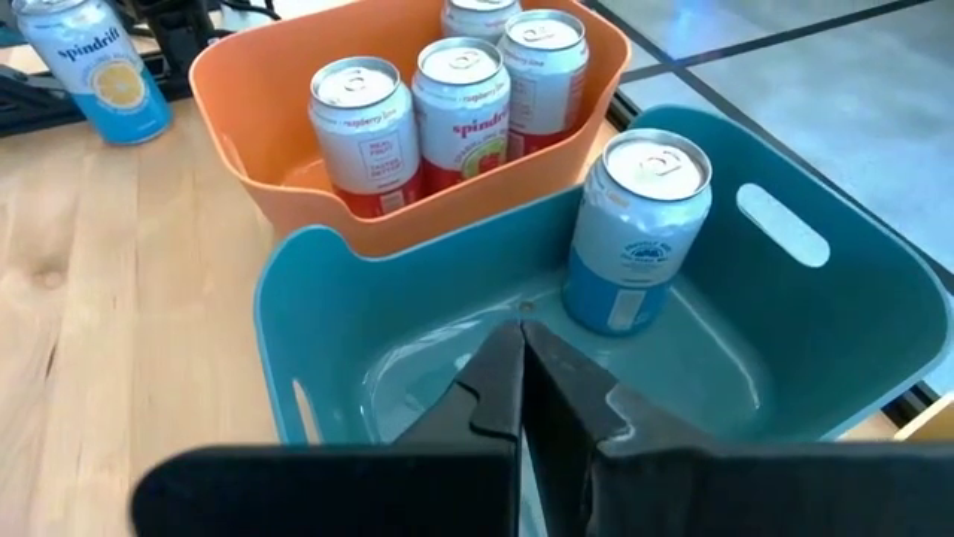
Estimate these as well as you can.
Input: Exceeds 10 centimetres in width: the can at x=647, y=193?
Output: nope
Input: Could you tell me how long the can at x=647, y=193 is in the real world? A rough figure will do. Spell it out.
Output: thirteen centimetres
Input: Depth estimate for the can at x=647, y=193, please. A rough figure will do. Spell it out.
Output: twenty-four centimetres
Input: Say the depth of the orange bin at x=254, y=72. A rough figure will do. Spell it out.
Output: thirty-six centimetres
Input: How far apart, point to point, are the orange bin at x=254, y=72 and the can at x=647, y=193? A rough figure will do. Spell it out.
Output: thirty centimetres
